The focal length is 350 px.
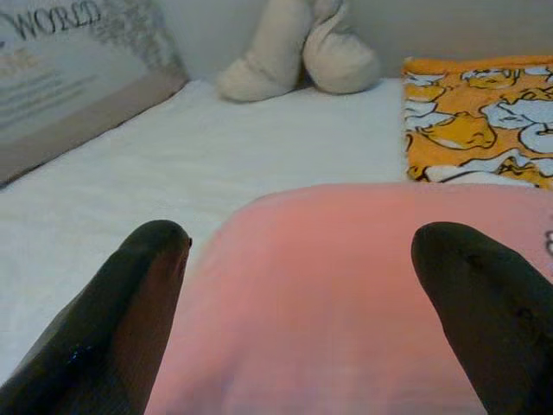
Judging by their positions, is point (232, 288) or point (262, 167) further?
point (262, 167)

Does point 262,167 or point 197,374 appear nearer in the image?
point 197,374

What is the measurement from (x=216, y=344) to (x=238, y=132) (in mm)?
655

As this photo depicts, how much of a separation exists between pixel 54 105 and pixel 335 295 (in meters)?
0.889

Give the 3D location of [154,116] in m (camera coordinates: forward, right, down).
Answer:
(1.002, -0.352, -0.253)

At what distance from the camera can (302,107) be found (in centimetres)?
90.1

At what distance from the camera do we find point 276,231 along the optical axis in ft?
0.873

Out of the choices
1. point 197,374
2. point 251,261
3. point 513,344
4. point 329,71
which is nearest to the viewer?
point 513,344

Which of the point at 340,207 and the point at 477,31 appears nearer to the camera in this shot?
the point at 340,207

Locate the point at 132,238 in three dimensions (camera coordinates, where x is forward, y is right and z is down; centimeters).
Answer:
(8.5, -3.5, 0.8)

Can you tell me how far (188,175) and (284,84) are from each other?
48.0 cm

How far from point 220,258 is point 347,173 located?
1.280ft

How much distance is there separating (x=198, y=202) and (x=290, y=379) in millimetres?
417

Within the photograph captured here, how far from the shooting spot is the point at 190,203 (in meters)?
0.584

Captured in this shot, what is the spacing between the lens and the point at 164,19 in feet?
3.914

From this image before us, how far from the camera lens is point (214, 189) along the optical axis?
0.614 meters

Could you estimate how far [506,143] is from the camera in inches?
23.31

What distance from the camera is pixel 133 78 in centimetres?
105.6

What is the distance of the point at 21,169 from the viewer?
769 millimetres

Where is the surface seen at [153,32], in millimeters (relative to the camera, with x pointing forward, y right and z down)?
(1152, -408, -566)

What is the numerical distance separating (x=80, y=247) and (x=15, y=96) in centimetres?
48.0

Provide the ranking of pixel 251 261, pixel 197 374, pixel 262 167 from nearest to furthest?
pixel 197 374 < pixel 251 261 < pixel 262 167

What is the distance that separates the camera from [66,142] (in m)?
0.857
